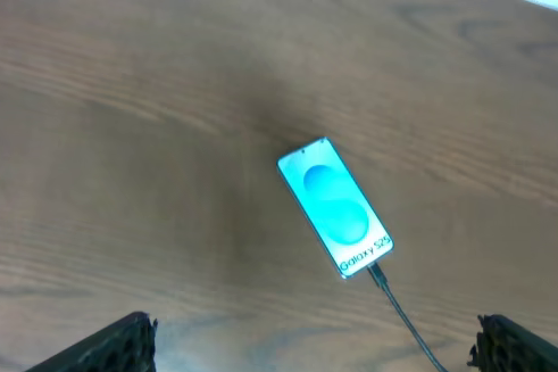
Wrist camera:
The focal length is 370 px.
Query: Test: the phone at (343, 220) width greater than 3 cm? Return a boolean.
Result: true
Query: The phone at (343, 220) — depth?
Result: The phone at (343, 220) is at a depth of 39.3 cm.
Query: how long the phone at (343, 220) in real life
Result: The longest side of the phone at (343, 220) is approximately 14.5 cm.
